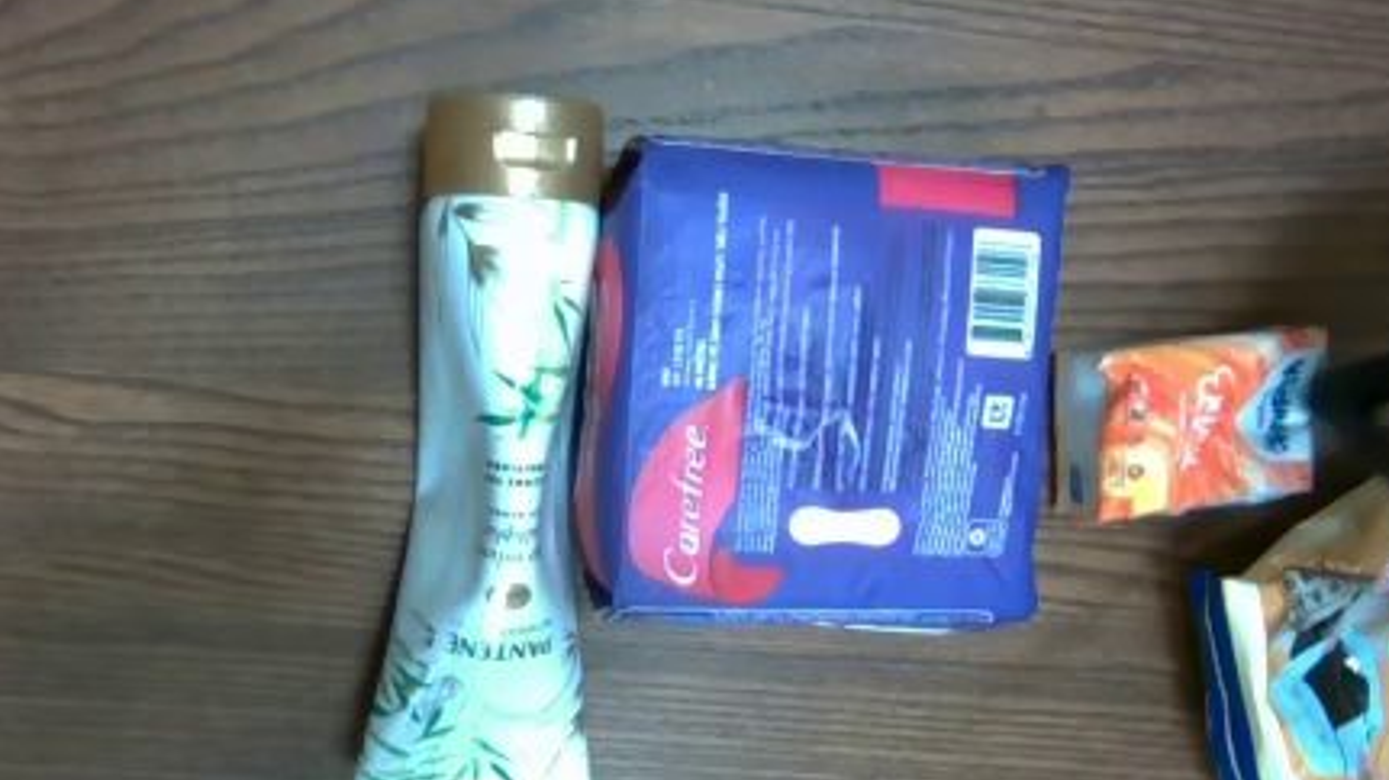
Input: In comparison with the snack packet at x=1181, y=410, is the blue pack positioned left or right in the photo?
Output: left
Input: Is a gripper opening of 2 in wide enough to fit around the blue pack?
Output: no
